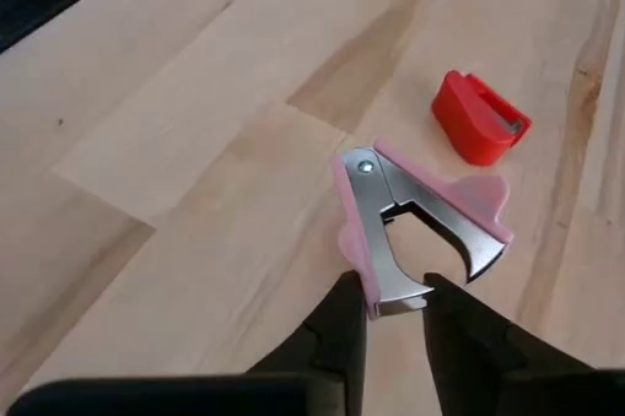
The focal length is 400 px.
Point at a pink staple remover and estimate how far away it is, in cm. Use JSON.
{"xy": [371, 217], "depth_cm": 10.7}
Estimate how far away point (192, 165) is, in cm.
14.2
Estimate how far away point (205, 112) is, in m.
0.153
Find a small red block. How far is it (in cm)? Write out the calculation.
Location: (483, 118)
Opposite edges: (438, 92), (509, 148)
Apparent span = √((509 - 438)² + (148 - 92)²) = 90 px
Actual span ≈ 3.7 cm
Depth = focal length · actual span / apparent span = 400 · 3.7 / 90 = 16.4 cm
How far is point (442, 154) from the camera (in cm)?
16.3
